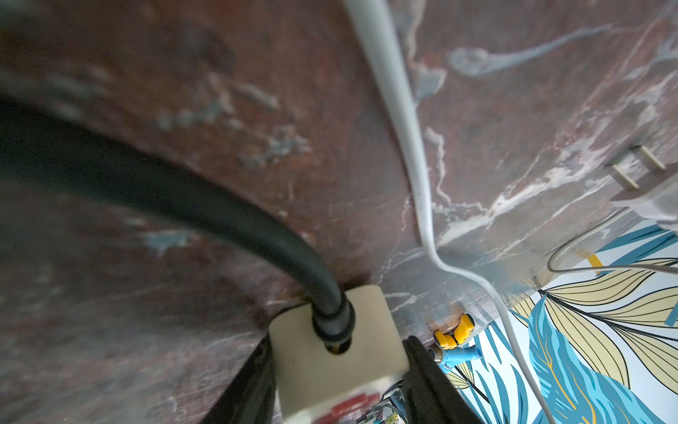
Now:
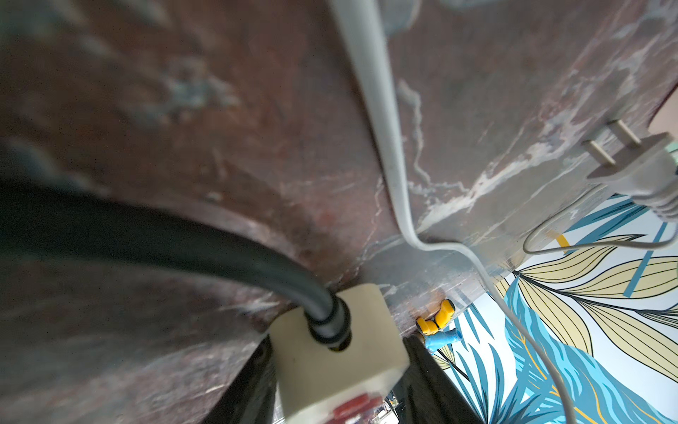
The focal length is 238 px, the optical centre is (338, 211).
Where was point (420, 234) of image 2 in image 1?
[440, 248]
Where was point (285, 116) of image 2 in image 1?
[340, 157]
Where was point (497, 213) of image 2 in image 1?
[517, 230]
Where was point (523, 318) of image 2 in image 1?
[549, 341]
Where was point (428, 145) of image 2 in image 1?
[449, 173]
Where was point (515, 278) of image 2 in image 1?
[541, 297]
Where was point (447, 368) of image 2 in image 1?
[465, 387]
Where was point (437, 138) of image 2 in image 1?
[458, 167]
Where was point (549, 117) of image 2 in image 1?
[565, 145]
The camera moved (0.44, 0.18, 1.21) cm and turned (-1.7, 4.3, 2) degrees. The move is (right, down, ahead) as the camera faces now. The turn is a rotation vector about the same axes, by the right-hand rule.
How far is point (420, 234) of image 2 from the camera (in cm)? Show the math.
Match in image 1: (440, 248)
Lens distortion: small
With the camera's turn undone = (440, 248) rotated by (1.7, -4.3, -2) degrees = (420, 237)
Shift in y = 237 - 234 = 3 px, too small to triangulate
Depth: about 9.8 cm
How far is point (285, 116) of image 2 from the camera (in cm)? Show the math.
Match in image 1: (340, 157)
Lens distortion: small
With the camera's turn undone = (340, 157) rotated by (1.7, -4.3, -2) degrees = (320, 150)
Shift in x = 320 - 285 = 35 px
Pixels from centre = 320 - 338 = -18 px
Depth = (focal length * move right - pixels from centre * move ahead) / shift = (238 * 0.44 - (-18) * 1.21) / 35 = (104.72 - (-21.78)) / 35 = 126.5 / 35 = 3.6 cm
